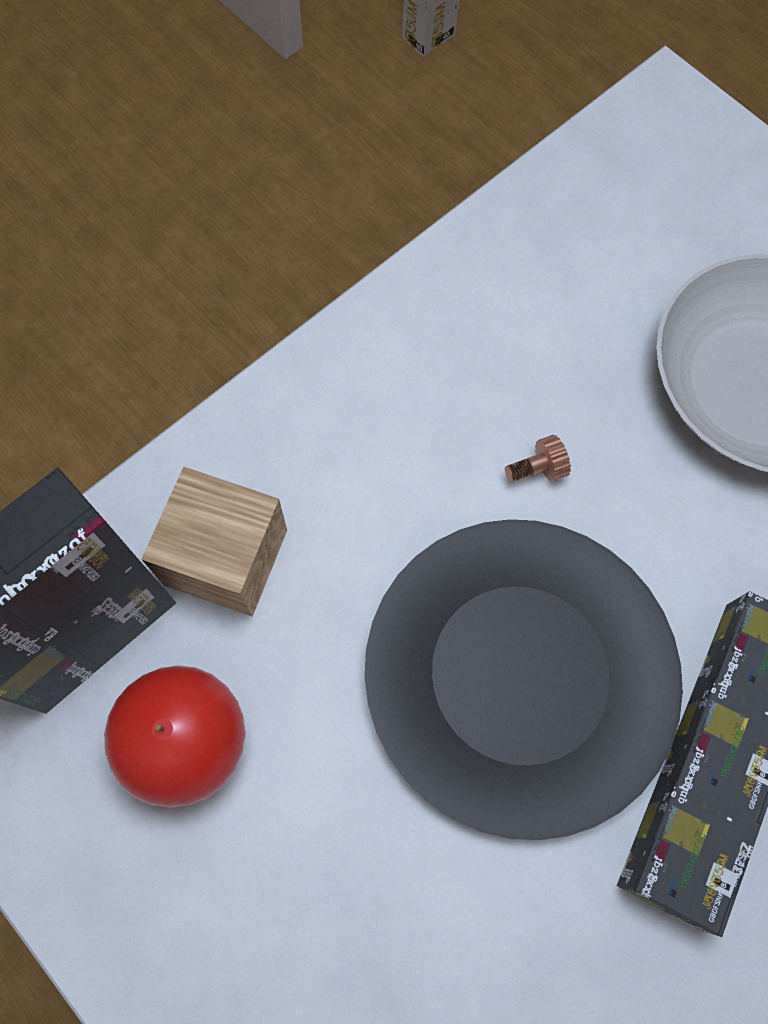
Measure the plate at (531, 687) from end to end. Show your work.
Physical size ≈ 19.0 cm
Opposite edges: (408, 564), (639, 795)
Size in pixels = √((639 - 408)² + (795 - 564)²) = 327 px
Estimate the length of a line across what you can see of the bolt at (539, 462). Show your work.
Physical size ≈ 4.1 cm
Opposite edges: (506, 475), (567, 452)
Size in pixels = √((567 - 506)² + (475 - 452)²) = 65 px
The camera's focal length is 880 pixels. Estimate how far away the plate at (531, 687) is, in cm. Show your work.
Distance = focal length · physical size / size in pixels = 880 · 19.0 / 327 = 51.1 cm
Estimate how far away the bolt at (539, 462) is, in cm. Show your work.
Distance = focal length · physical size / size in pixels = 880 · 4.1 / 65 = 55.5 cm
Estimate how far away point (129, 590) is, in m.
0.481
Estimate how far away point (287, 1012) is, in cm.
48.1
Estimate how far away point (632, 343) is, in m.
0.622
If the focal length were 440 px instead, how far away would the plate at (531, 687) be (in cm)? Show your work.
Distance = focal length · physical size / size in pixels = 440 · 19.0 / 327 = 25.6 cm
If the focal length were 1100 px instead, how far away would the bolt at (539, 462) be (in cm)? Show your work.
Distance = focal length · physical size / size in pixels = 1100 · 4.1 / 65 = 69.4 cm
